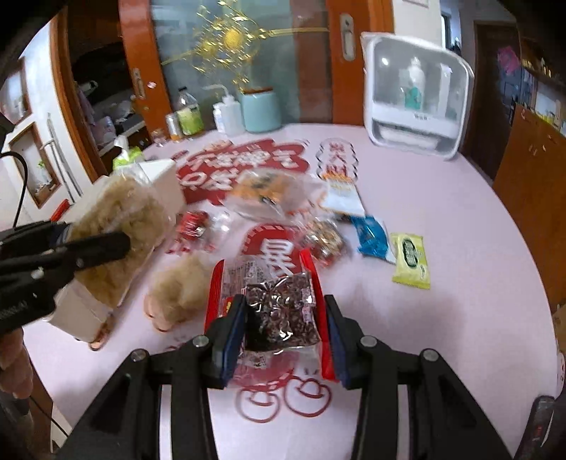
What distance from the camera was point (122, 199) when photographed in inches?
4.96

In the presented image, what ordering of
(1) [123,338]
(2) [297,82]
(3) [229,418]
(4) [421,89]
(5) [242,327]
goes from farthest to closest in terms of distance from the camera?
(2) [297,82], (4) [421,89], (1) [123,338], (3) [229,418], (5) [242,327]

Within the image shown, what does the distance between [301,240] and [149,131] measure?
2.692 feet

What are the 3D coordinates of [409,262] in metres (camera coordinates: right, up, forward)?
(0.127, -0.019, 0.193)

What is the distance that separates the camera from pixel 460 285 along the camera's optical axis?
180mm

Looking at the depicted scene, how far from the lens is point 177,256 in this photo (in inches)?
9.86

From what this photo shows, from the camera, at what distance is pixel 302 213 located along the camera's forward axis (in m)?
0.280

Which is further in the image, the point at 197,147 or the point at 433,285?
the point at 197,147

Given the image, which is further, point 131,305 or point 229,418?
point 131,305

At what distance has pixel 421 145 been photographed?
372mm

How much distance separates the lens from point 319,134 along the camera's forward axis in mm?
473

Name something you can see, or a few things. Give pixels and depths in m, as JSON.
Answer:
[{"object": "pink table", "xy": [442, 219], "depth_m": 0.249}, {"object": "orange cracker bag", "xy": [269, 191], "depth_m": 0.256}, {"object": "white appliance", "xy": [414, 95], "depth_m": 0.309}, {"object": "white organizer box", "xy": [159, 177], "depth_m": 0.244}, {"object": "white packet", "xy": [345, 198], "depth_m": 0.229}]

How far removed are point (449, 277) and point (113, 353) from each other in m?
0.385

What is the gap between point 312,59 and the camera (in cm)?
42.2

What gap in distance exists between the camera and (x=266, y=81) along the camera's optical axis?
0.492 m

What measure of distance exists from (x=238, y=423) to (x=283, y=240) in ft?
0.641

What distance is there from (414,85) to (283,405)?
1.806 ft

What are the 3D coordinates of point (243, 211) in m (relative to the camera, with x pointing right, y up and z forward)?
(-0.049, 0.039, 0.260)
